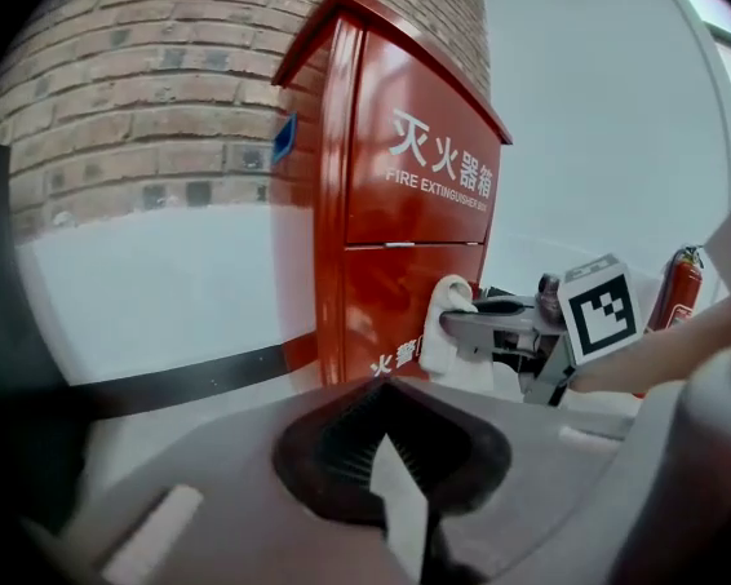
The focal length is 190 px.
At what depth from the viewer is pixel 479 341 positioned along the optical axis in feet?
0.581

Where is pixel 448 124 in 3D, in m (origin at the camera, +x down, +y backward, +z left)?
(-0.182, -0.158, -0.087)

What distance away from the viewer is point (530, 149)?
0.517 m

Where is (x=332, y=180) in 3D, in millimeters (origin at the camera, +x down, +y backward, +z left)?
(-76, -120, 23)

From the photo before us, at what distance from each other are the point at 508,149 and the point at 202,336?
117.0cm

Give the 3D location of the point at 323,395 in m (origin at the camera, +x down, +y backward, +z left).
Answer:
(0.050, -0.088, 0.021)

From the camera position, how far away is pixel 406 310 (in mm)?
221

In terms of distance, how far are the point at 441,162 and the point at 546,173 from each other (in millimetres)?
775

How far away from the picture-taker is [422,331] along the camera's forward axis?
26.2 cm

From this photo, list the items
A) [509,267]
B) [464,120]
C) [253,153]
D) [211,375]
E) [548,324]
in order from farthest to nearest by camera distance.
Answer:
[509,267] → [211,375] → [253,153] → [464,120] → [548,324]

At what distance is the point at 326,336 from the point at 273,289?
24.0 cm

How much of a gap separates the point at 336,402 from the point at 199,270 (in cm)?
33.9

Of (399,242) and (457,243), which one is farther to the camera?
(457,243)

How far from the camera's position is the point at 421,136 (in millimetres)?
145

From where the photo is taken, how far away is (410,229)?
7.09 inches

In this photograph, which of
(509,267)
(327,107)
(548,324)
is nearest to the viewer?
(327,107)

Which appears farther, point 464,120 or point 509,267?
point 509,267

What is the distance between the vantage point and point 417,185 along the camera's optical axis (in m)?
0.165

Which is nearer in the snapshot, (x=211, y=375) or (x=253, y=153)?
(x=253, y=153)

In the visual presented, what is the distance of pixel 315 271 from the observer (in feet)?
0.459

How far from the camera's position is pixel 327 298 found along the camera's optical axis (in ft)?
0.499

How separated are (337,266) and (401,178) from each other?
0.309ft

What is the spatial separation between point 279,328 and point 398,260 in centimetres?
29.5
